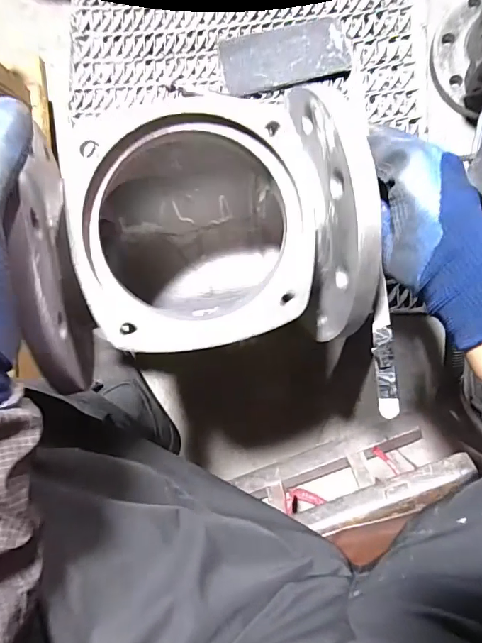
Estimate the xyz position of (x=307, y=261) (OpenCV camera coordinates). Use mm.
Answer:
(46, -41, 301)

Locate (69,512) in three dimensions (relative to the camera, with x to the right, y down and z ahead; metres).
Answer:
(-0.110, 0.122, 0.280)

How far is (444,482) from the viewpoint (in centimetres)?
41.3

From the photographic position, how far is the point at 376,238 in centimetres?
27.2

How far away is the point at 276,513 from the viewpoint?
405mm

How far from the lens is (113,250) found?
0.379 m

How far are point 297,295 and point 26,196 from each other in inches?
6.99

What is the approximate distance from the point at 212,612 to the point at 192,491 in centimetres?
9.7

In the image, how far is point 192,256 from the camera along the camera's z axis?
0.398 m

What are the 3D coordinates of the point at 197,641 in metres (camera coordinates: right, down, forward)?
(-0.028, 0.206, 0.282)

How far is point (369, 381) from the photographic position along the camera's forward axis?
0.640 metres

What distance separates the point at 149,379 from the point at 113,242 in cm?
34.5

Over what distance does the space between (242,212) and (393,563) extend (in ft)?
1.021

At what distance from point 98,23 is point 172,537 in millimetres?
530

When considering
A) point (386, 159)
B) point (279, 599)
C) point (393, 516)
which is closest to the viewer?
point (386, 159)

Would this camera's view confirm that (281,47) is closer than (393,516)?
No

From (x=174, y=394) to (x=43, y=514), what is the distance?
0.420m

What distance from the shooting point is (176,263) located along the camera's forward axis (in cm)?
39.6

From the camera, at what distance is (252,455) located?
0.672 meters

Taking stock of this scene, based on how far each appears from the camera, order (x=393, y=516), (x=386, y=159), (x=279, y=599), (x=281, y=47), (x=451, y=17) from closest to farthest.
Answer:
(x=386, y=159), (x=279, y=599), (x=393, y=516), (x=281, y=47), (x=451, y=17)

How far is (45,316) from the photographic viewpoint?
240 millimetres

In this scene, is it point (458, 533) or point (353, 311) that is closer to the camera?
point (353, 311)

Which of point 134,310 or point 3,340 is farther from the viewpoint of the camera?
point 134,310
